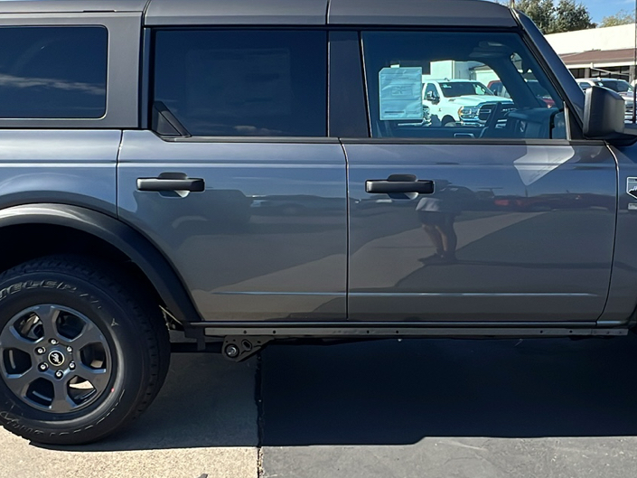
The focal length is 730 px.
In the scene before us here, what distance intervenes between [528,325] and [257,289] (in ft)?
4.02

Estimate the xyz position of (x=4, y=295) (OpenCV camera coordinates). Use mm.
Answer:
(-1323, 237, 3386)

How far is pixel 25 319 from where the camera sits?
3.45 m

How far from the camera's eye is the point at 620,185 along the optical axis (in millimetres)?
2965

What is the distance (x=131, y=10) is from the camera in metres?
3.39

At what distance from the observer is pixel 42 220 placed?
3276 millimetres

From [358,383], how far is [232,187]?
1.43 metres

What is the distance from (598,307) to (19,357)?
2607 mm

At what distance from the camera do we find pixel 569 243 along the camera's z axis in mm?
3035

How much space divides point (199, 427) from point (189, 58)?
173 centimetres

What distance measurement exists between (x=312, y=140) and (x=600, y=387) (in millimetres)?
2029

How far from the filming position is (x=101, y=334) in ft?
11.1

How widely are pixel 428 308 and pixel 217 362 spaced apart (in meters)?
1.71

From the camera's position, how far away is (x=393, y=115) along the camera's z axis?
3.23m

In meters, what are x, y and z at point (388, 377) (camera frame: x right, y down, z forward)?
(0.40, 0.77, 4.07)

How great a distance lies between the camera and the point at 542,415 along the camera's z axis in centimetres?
348

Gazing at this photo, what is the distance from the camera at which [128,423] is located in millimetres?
3525

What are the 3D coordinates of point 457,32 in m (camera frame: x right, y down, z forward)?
(0.63, -0.93, 3.20)
